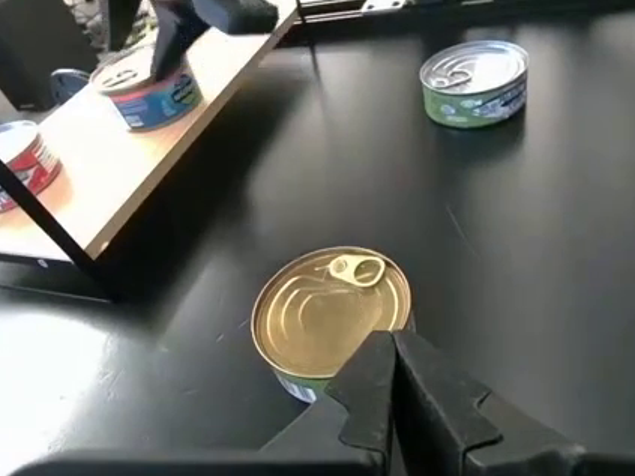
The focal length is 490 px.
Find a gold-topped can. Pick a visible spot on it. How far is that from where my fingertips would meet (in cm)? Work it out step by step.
Where the fingertips would meet: at (396, 356), depth ≈ 11.0 cm
Gold-topped can: at (331, 311), depth ≈ 25.5 cm
Ahead = object depth - fingertip depth = 25.5 - 11.0 = 14.5 cm
Right of the fingertips ≈ -2.1 cm
Down from the fingertips ≈ 0.2 cm
Distance = √(ahead² + right² + down²) = √(14.5² + (-2.1)² + 0.2²) = 14.7 cm
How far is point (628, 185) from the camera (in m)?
0.311
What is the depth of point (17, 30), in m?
2.849
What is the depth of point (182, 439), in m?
0.262
